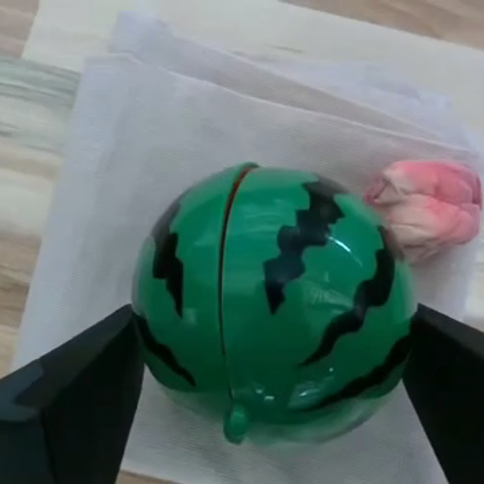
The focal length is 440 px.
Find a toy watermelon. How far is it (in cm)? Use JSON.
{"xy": [274, 300], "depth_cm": 8.0}
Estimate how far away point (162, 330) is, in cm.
8.6
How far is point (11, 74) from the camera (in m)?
0.153
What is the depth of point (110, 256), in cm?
12.8
